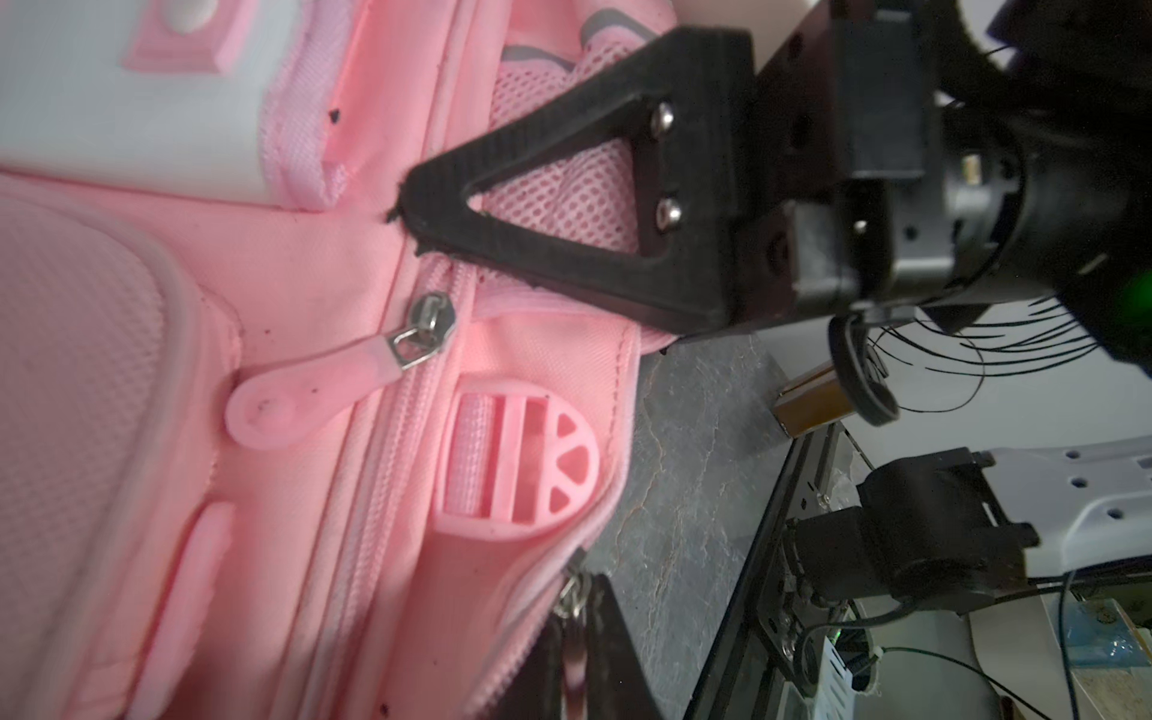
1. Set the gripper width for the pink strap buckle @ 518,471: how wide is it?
4.1 centimeters.
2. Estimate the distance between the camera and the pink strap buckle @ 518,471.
10.2 centimeters.
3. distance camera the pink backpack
8.6 centimeters.
